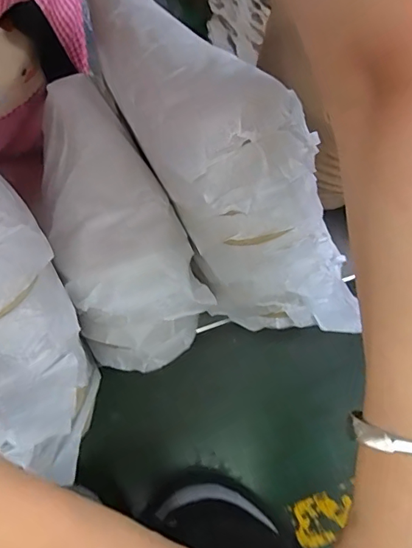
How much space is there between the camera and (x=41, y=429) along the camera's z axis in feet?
0.977

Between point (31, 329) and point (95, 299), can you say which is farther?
point (95, 299)

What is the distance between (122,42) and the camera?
32.4cm

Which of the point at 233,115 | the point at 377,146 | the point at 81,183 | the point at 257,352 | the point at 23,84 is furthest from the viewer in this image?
the point at 257,352

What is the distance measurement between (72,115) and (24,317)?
18.2cm

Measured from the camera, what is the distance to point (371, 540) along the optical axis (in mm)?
208

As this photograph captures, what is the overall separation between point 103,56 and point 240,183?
0.559ft

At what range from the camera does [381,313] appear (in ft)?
0.686

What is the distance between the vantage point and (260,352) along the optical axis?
475mm

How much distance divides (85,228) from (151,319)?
0.267ft

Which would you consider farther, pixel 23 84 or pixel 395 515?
pixel 23 84

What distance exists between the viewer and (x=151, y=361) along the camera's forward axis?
0.347 metres

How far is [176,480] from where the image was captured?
374 mm

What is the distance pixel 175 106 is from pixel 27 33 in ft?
0.601

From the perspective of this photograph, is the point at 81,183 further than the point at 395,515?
Yes

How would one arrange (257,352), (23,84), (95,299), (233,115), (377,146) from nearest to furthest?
(377,146) → (233,115) → (95,299) → (23,84) → (257,352)

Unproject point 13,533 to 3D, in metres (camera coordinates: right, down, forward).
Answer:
(-0.075, 0.101, 0.184)

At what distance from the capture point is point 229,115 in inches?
10.24

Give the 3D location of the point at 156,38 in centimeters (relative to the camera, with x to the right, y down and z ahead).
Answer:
(-3.5, -16.5, 31.6)

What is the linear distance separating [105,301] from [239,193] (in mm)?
112

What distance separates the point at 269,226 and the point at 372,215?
0.092m

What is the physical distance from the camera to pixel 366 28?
0.178 metres

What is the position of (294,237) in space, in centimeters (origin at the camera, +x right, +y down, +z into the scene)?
(5.8, -2.4, 30.3)
